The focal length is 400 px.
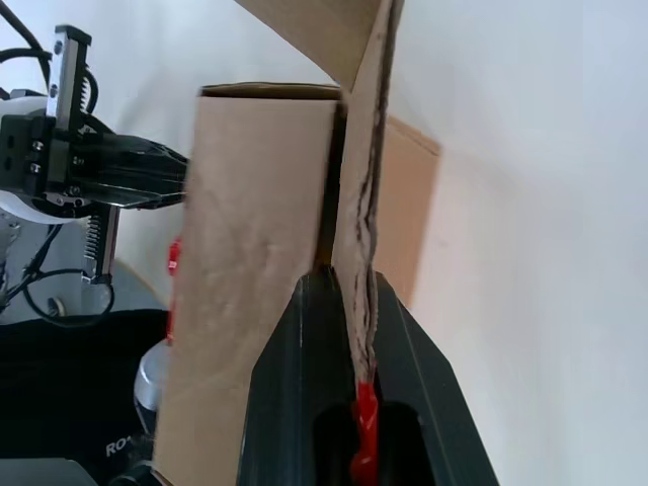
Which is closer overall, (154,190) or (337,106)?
(337,106)

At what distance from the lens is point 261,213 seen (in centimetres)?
10.4

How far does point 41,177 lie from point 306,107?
14.1 cm

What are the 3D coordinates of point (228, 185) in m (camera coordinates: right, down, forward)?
(-0.024, -0.015, 0.109)

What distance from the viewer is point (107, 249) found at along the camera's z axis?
21.3 centimetres

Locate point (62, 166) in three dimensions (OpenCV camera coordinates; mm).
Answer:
(-113, -34, 177)

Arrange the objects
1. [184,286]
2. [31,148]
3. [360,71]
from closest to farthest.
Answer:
[360,71] → [184,286] → [31,148]

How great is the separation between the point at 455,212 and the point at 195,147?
114 mm

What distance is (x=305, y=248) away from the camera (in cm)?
9.8

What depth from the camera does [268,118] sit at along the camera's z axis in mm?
102

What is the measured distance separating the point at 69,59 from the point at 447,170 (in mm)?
174

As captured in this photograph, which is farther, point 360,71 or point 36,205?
point 36,205

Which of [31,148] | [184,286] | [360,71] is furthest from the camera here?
[31,148]

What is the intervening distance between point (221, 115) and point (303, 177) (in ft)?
0.10

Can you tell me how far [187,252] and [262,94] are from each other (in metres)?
0.05

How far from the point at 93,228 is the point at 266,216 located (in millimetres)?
149

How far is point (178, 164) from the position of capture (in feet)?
0.58

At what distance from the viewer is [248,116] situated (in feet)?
0.34

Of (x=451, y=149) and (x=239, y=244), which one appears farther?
(x=451, y=149)

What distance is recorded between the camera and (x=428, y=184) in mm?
179

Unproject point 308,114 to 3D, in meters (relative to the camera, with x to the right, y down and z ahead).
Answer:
(-0.002, -0.031, 0.096)

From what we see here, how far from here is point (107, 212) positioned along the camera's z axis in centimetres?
20.8

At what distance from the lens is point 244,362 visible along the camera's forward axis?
0.10 metres
